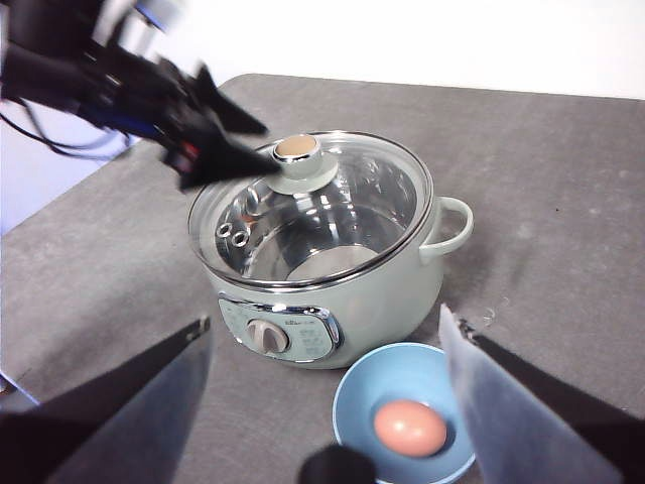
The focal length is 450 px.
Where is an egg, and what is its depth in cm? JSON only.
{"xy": [408, 428], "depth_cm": 36.1}
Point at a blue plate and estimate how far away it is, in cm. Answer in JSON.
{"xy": [399, 370], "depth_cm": 40.2}
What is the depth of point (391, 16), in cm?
80.4
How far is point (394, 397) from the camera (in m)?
0.403
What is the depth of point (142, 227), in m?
0.695
